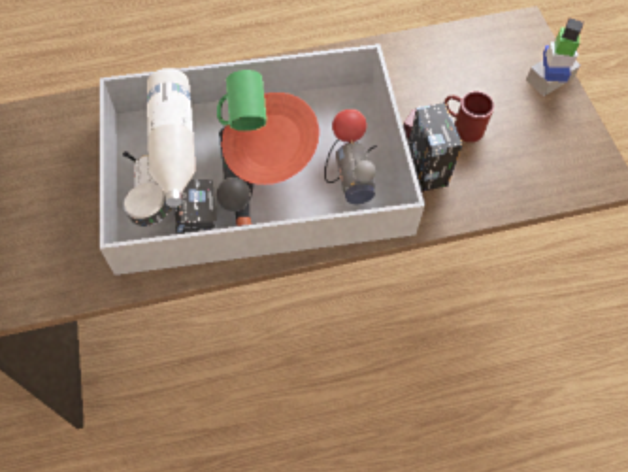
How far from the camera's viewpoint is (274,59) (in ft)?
4.776

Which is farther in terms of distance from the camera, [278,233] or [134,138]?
[134,138]

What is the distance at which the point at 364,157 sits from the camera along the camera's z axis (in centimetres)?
141.6

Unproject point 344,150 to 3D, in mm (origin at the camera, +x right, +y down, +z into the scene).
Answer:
(61, -176, 1418)

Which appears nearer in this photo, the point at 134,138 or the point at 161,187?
the point at 161,187

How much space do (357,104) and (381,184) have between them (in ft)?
0.691

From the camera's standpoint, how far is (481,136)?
150.7cm

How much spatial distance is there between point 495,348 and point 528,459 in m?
0.308

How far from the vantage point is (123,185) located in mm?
1446

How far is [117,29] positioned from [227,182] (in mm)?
1611

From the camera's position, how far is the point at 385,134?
1.513 m

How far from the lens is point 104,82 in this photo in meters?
1.430

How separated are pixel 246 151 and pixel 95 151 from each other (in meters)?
0.344

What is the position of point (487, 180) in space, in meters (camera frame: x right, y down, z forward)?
(0.360, -0.118, 1.469)

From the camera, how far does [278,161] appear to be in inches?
55.02

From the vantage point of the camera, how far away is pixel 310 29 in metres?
2.654
